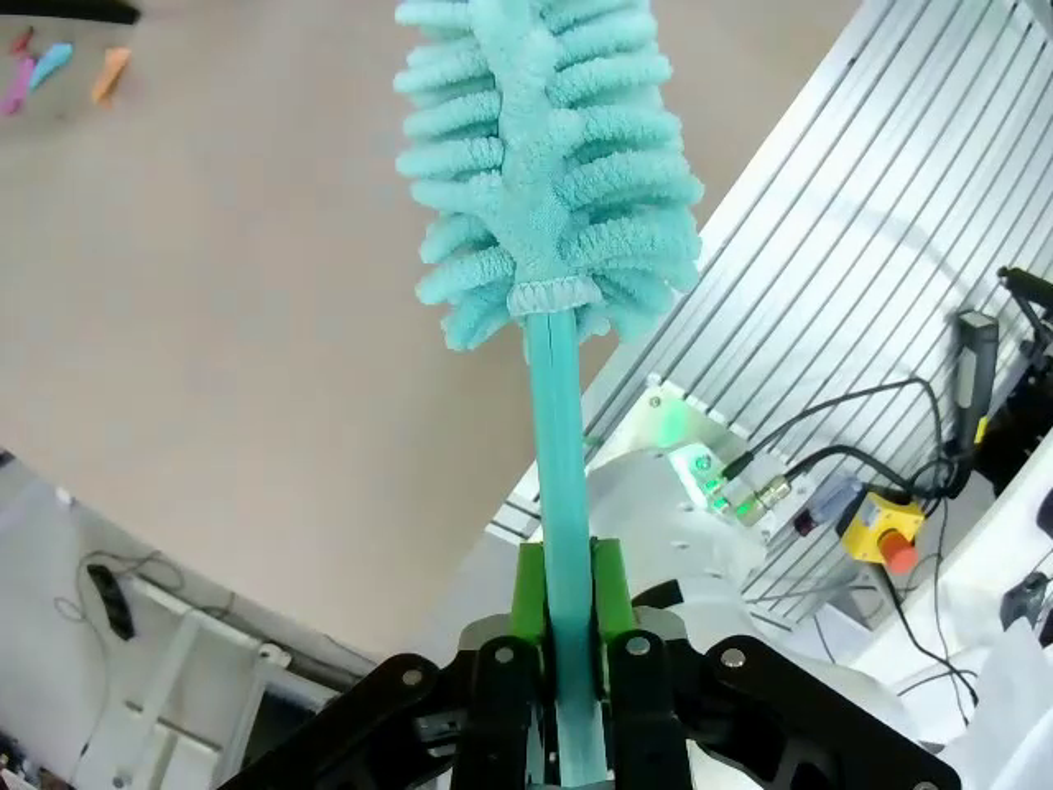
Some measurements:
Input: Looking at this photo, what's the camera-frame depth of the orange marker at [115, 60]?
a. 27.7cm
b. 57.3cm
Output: a
